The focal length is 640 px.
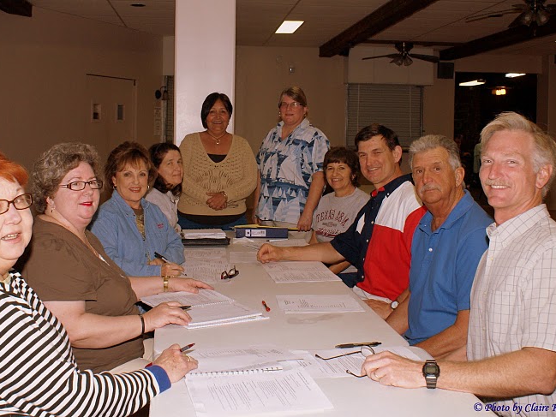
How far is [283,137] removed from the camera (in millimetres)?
4963

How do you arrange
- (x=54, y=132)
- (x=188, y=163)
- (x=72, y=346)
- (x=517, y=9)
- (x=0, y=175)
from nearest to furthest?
(x=0, y=175), (x=72, y=346), (x=188, y=163), (x=517, y=9), (x=54, y=132)

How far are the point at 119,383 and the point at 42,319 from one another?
26 centimetres

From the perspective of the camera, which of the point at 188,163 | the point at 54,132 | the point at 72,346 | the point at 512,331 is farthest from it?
the point at 54,132

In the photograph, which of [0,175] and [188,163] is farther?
[188,163]

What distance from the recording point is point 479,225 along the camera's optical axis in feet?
7.80

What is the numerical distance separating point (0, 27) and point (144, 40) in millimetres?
3041

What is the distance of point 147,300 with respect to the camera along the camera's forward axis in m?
2.62

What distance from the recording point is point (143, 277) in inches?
111

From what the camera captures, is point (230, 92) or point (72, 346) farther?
point (230, 92)

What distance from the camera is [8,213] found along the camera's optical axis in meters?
1.53

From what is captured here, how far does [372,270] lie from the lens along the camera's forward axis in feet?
10.7

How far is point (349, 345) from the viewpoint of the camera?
1.94 meters

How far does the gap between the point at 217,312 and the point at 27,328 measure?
0.97 meters

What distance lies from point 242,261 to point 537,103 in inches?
461

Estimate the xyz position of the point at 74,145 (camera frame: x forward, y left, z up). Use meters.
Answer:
(2.38, 0.77, 0.24)

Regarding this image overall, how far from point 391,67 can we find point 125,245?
9.98 meters

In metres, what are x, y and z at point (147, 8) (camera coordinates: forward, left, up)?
(8.53, 1.76, 2.70)

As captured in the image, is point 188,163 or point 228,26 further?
point 228,26

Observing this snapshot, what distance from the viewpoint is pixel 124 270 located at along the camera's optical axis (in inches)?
114

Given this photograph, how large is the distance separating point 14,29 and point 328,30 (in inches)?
187

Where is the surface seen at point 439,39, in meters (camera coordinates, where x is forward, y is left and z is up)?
(11.18, -2.83, 2.95)

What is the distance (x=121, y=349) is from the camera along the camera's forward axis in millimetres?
2408
